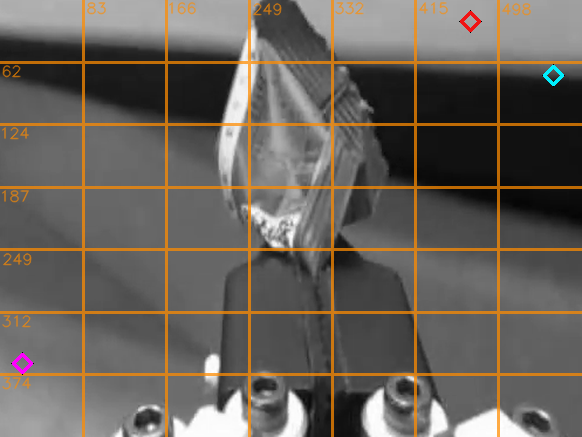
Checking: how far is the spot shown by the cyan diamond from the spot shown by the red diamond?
5.2 centimeters.
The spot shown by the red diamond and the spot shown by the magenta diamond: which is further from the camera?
The spot shown by the magenta diamond.
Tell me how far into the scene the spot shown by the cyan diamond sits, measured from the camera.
33.2 centimeters.
